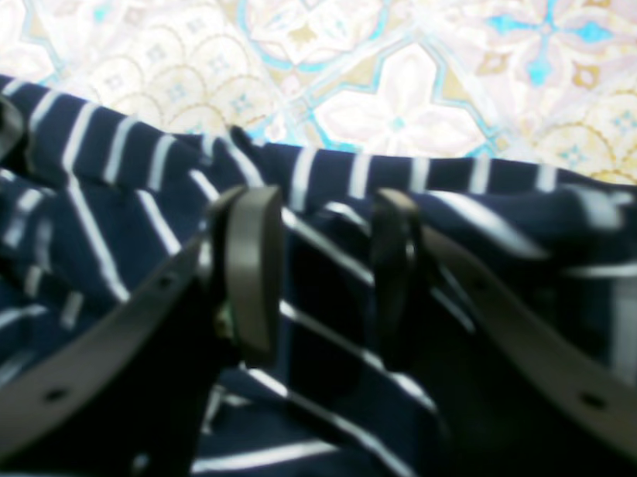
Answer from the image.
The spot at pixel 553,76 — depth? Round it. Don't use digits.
Twenty-one centimetres.
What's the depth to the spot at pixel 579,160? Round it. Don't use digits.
Twenty centimetres.
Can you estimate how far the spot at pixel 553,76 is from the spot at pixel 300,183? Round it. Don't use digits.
Fourteen centimetres.
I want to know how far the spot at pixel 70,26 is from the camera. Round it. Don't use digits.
Twenty-five centimetres.
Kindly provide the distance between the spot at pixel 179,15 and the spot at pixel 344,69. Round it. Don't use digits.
Ten centimetres.
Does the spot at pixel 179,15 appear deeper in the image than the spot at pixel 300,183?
Yes.
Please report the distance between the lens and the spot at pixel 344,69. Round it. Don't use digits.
Twenty-two centimetres.
